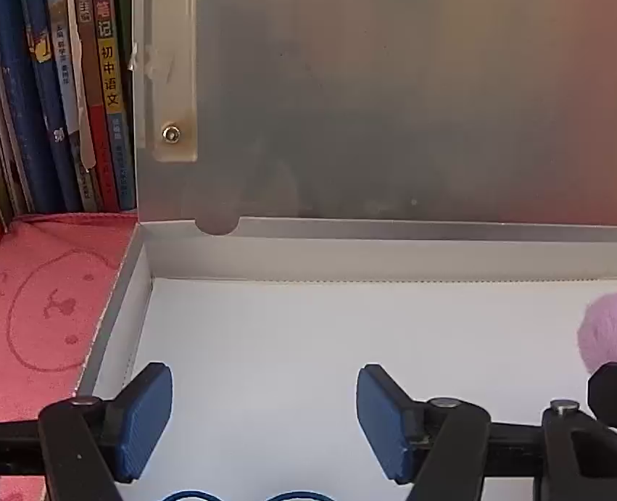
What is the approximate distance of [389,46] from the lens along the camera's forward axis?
23.8 centimetres

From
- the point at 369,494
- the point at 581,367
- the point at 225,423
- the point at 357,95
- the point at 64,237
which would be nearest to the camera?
the point at 369,494

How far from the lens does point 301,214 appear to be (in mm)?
262

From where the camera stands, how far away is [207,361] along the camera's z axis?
216mm

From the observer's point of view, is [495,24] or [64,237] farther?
[64,237]

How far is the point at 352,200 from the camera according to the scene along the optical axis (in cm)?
26.4

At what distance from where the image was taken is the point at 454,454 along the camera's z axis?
83mm

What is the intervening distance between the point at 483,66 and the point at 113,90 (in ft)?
0.600

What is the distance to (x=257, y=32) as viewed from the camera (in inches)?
9.07

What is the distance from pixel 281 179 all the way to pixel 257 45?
2.52 inches

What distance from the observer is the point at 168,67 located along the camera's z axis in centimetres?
23.0

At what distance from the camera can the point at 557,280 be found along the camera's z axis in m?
0.261

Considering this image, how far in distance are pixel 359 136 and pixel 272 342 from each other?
0.104 m

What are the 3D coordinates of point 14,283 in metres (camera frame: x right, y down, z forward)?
(-0.150, 0.017, 0.248)

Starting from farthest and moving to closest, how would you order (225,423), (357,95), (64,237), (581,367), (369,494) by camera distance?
(64,237) → (357,95) → (581,367) → (225,423) → (369,494)

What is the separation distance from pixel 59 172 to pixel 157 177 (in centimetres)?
7.0

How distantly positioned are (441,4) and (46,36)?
0.620ft

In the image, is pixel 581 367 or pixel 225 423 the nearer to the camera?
pixel 225 423

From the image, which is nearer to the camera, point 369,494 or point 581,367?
point 369,494

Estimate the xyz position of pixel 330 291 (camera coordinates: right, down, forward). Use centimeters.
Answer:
(1.0, 1.9, 25.2)

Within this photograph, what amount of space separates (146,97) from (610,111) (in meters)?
0.234

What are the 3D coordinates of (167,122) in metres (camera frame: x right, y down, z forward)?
(-0.064, -0.059, 0.238)

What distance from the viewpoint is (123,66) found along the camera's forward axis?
0.247 meters
